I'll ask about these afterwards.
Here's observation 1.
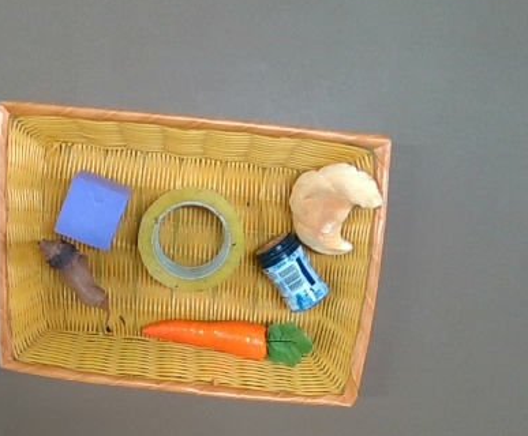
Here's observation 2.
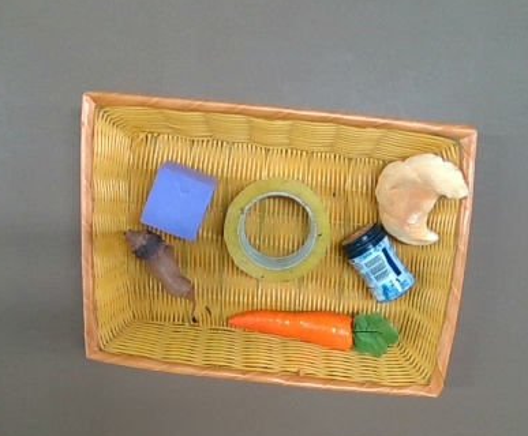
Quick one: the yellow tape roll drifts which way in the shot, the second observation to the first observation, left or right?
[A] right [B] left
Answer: B
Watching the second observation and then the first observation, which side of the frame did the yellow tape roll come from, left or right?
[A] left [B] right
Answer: B
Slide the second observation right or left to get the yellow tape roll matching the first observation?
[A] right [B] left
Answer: B
